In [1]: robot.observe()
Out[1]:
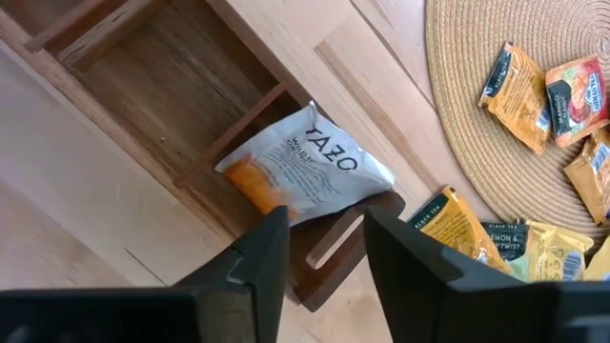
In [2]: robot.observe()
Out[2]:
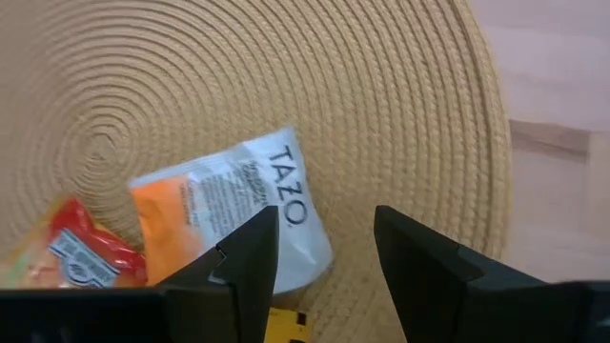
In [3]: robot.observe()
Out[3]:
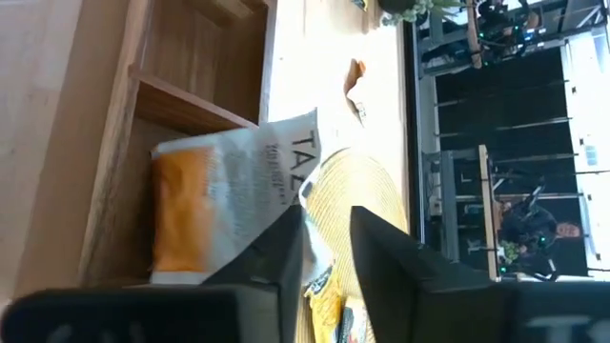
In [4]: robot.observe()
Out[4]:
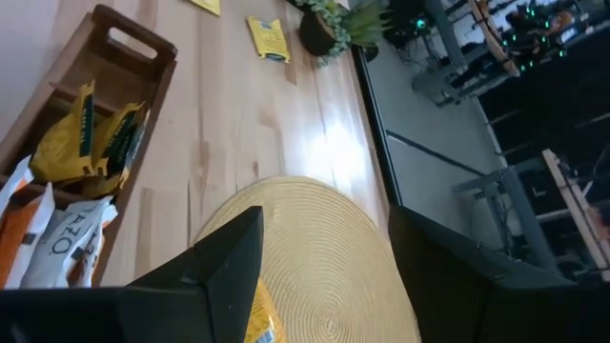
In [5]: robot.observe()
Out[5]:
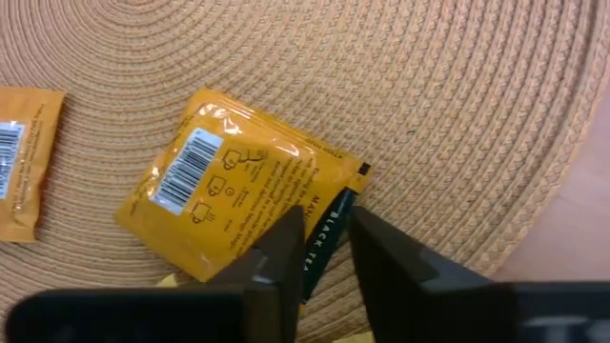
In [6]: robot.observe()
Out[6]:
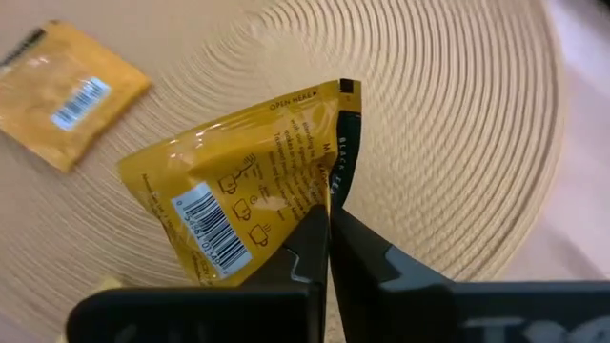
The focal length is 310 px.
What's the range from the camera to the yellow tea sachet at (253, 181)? 4.1 in
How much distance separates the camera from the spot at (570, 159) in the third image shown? 145.3 in
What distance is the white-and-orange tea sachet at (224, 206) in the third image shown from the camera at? 5.0 in
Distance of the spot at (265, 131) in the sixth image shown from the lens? 4.0 in
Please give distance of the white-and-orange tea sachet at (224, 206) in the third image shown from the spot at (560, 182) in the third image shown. 188.0 in
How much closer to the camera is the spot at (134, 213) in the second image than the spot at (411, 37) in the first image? 2.9 in
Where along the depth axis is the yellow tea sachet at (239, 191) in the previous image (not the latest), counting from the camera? 4.1 in
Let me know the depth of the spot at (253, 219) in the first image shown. 7.6 in
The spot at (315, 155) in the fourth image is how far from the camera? 18.4 in
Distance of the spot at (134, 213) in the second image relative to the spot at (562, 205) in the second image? 7.5 in
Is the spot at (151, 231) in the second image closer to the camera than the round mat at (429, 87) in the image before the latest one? nope
